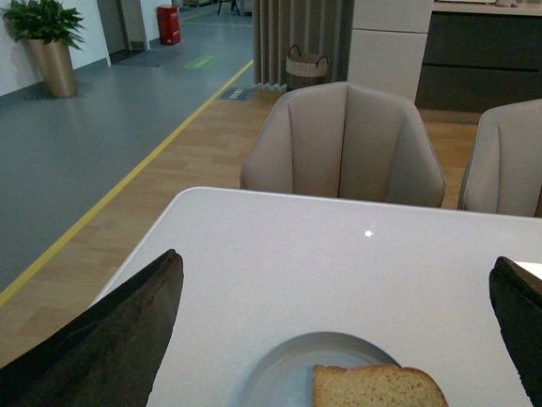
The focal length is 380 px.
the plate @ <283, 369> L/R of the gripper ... Left
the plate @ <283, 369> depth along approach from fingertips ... 20 cm
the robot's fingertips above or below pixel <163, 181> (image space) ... Below
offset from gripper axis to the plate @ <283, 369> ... 3 cm to the left; 34 cm down
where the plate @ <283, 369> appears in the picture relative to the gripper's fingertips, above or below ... Below
